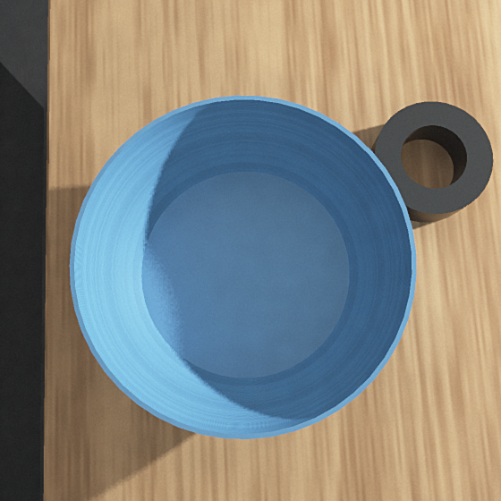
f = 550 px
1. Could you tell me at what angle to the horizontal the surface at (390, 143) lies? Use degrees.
0
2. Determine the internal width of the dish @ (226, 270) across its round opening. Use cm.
14.0
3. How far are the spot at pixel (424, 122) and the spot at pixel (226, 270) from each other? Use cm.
12.1
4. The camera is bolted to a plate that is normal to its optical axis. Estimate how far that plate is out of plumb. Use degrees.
81
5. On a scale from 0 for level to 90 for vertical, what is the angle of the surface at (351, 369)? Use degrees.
68
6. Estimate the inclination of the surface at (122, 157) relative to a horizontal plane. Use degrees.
80
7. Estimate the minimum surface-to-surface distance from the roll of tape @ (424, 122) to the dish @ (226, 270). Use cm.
1.6
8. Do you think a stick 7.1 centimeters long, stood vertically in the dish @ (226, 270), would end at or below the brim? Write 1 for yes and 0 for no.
0
